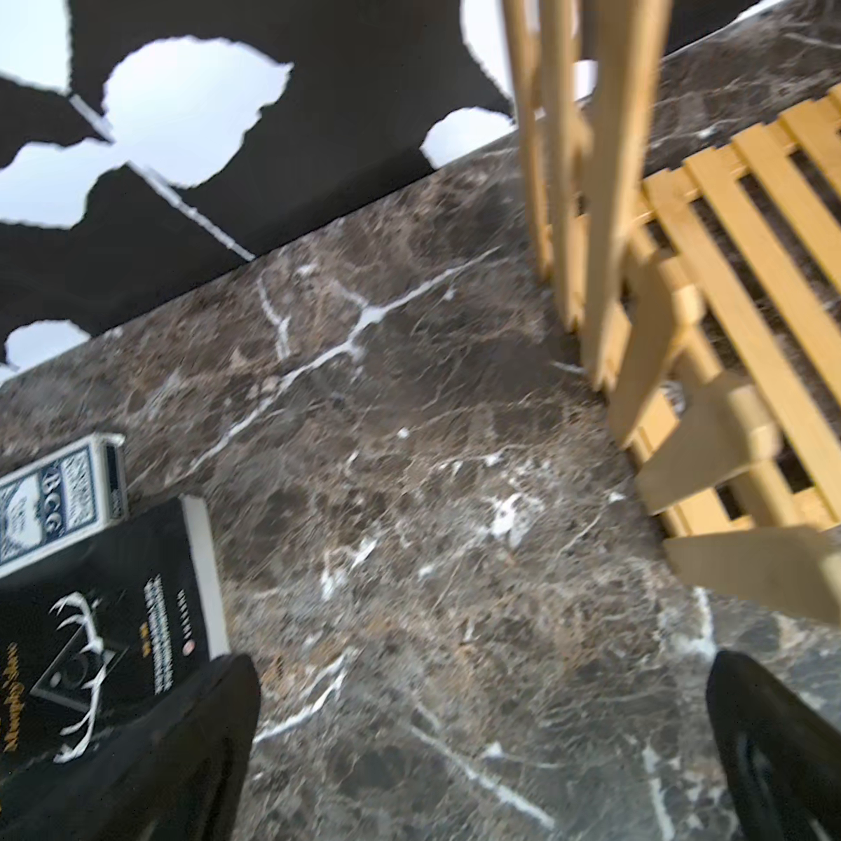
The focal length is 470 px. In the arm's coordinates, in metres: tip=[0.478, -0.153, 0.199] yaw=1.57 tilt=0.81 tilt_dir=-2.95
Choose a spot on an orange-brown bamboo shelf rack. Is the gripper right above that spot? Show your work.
Orange-brown bamboo shelf rack: at (760, 556)
Where the gripper would land: (542, 612)
Offset right in the image ~ 0.071 m
Offset up in the image ~ 0.022 m
Image right, in the arm's axes = (cos(yaw), sin(yaw)) = (cos(1.57), sin(1.57)) = (0.001, 1.000)
Image up, in the arm's axes = (-sin(yaw), cos(yaw)) = (-1.000, 0.001)
Move = offset right * image right + offset up * image up = 0.071 * (0.001, 1.000) + 0.022 * (-1.000, 0.001) = (-0.022, 0.071) m
Goal = tip + move = (0.478, -0.153) + (-0.022, 0.071) = (0.456, -0.082) m
Distance to move = sqrt((-0.022)**2 + 0.071**2) = 0.074 m
Lined up (within 0.02 m)? 0.074 >= 0.02, so no
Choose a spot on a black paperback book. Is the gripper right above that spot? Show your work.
Black paperback book: at (54, 655)
Where the gripper would land: (542, 612)
Offset right in the image ~ -0.305 m
Offset up in the image ~ -0.026 m
Image right, in the arm's axes = (cos(yaw), sin(yaw)) = (cos(1.57), sin(1.57)) = (0.001, 1.000)
Image up, in the arm's axes = (-sin(yaw), cos(yaw)) = (-1.000, 0.001)
Move = offset right * image right + offset up * image up = -0.305 * (0.001, 1.000) + (-0.026) * (-1.000, 0.001) = (0.026, -0.305) m
Goal = tip + move = (0.478, -0.153) + (0.026, -0.305) = (0.504, -0.458) m
Distance to move = sqrt(0.026**2 + (-0.305)**2) = 0.306 m
Lined up (within 0.02 m)? 0.306 >= 0.02, so no
